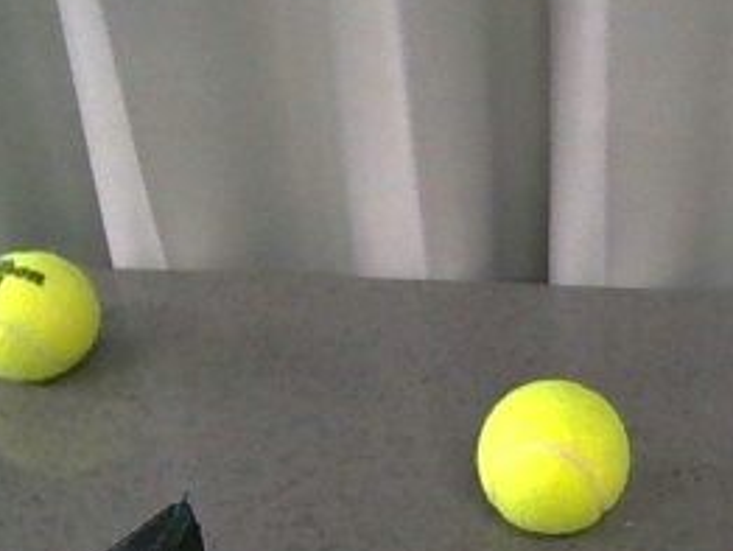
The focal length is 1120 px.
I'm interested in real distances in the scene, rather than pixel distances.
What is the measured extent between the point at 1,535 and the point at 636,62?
39.7 cm

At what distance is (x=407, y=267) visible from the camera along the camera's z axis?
708mm

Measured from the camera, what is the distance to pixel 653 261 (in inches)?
26.85

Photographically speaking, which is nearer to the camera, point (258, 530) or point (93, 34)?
point (258, 530)

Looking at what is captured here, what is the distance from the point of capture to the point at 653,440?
54.6 centimetres

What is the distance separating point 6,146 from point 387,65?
27.1 centimetres

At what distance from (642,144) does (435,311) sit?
0.159 metres

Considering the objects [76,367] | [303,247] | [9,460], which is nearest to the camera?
[9,460]

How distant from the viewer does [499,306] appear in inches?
26.60

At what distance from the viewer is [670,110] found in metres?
0.628

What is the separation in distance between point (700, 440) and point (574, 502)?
11.1 centimetres

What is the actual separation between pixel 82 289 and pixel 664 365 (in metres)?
0.320

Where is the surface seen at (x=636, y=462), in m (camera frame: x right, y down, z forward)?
(0.132, 0.092, 0.531)

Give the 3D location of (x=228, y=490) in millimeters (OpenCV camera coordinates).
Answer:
(-63, 102, 542)

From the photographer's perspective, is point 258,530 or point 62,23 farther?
point 62,23

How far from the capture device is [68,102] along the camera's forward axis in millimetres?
722

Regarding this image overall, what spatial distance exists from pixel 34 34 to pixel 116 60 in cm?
7.9

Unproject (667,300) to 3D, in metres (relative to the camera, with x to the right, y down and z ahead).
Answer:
(0.185, 0.015, 0.668)

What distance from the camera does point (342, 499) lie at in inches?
20.80

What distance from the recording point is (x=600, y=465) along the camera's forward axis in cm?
46.6

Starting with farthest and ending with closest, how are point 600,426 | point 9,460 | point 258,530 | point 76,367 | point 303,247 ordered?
point 303,247, point 76,367, point 9,460, point 258,530, point 600,426

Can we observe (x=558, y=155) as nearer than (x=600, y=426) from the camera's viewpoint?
No

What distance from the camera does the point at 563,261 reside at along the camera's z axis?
69.3cm
